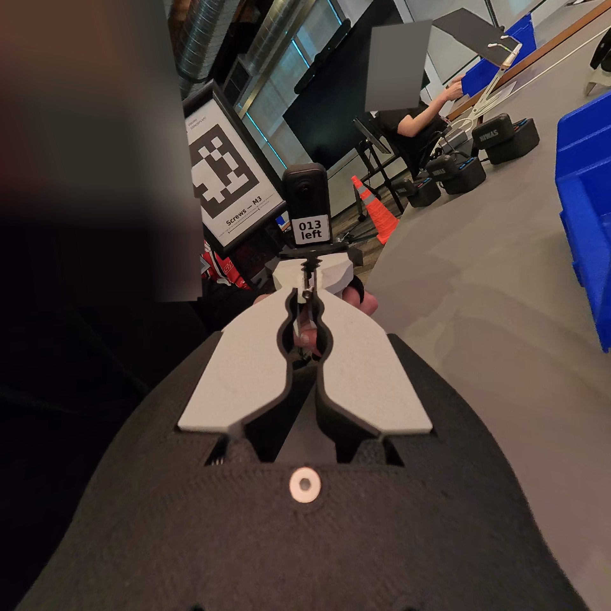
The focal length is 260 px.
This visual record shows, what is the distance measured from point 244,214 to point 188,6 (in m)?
3.924

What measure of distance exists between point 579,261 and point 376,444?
207 mm

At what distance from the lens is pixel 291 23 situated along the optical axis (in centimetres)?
356.8

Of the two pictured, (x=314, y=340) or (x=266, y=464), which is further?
(x=314, y=340)

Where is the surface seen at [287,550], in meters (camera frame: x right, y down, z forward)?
(-0.003, 0.040, 0.042)

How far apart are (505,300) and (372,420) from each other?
257 mm

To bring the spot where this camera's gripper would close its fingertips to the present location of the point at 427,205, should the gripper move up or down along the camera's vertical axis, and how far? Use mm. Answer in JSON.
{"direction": "up", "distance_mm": 236}

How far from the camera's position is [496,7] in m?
3.104

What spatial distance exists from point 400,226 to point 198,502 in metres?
0.645

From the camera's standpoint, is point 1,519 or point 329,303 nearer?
point 329,303

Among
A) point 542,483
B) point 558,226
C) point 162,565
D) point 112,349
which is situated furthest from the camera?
point 558,226

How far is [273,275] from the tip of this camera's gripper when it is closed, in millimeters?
64

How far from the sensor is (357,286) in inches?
8.80

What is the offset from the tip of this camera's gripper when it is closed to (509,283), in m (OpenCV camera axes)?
(0.209, -0.015, 0.117)

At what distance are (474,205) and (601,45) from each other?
0.355 meters

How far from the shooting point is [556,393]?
0.548 ft

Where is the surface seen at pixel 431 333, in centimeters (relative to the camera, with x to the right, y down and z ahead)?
(13.6, 3.1, 27.8)

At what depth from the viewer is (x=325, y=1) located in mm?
3676

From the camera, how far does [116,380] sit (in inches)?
9.87

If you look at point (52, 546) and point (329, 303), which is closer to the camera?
point (329, 303)

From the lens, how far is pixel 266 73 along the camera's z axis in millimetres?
4499

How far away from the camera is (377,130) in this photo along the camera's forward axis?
6.245ft

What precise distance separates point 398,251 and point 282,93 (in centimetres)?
568.5

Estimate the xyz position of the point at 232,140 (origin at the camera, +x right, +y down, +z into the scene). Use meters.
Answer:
(-0.174, -0.392, 0.608)

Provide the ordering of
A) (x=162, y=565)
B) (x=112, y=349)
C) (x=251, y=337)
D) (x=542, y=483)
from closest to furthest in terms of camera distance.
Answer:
(x=162, y=565), (x=251, y=337), (x=542, y=483), (x=112, y=349)

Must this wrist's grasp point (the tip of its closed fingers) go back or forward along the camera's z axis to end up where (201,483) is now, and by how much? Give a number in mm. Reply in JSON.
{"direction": "back", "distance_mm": 95}

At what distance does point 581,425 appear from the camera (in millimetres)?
148
